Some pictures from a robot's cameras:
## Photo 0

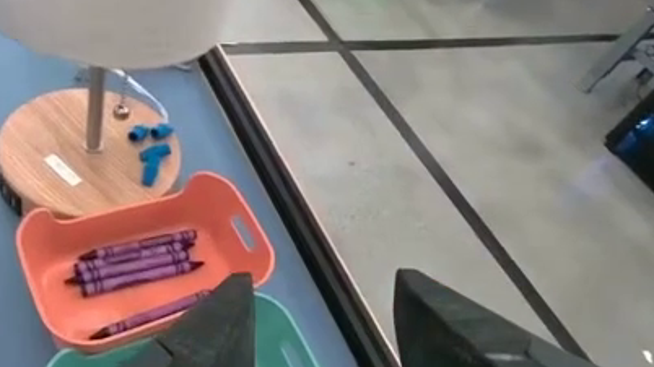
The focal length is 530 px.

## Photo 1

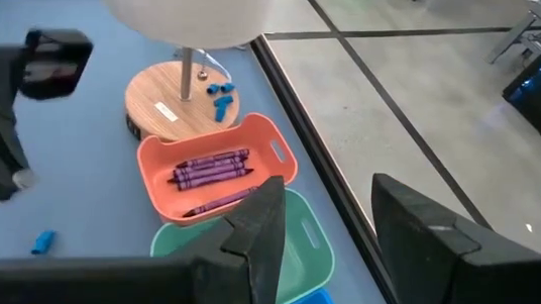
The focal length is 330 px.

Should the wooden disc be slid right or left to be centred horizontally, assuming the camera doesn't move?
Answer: right
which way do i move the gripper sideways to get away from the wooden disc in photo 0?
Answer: right
